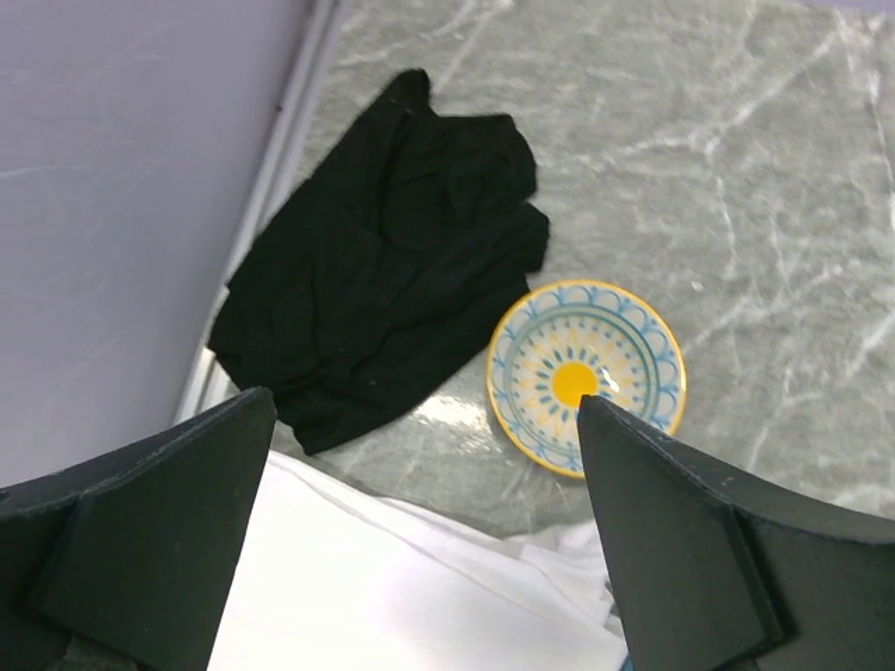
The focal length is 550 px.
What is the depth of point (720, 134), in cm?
43.4
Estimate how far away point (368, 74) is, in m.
0.46
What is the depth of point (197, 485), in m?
0.10
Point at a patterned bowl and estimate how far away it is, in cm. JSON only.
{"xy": [588, 375], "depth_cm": 38.2}
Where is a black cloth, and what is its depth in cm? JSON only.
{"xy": [385, 264], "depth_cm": 39.0}
